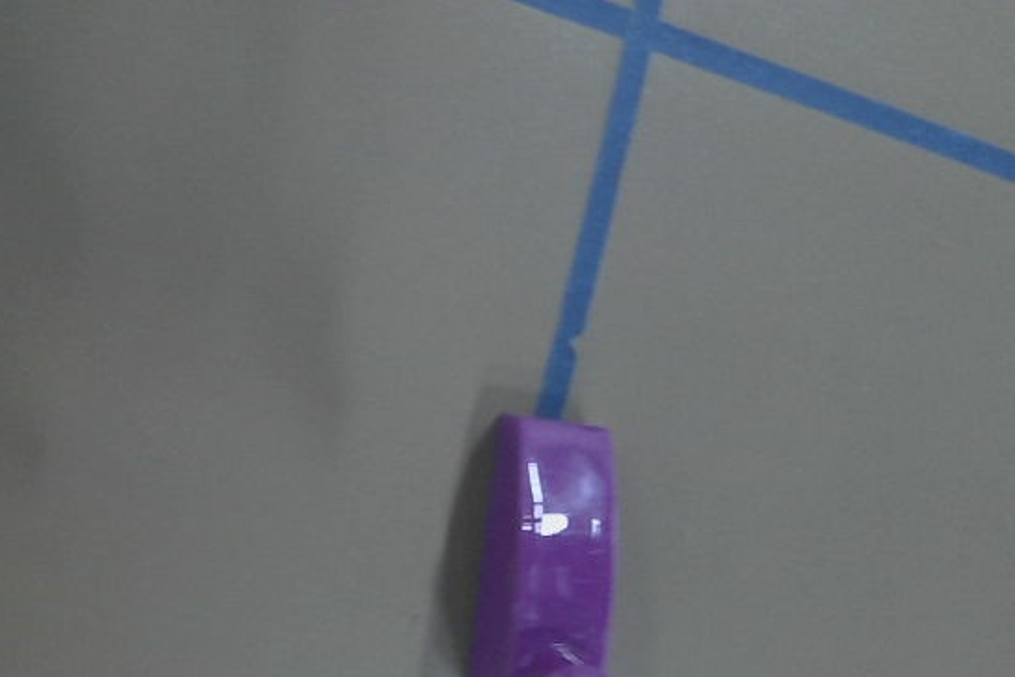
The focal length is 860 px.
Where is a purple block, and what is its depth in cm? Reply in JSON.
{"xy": [538, 661], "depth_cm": 25.1}
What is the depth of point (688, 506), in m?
0.30
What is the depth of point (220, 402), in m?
0.26
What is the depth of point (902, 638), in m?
0.32
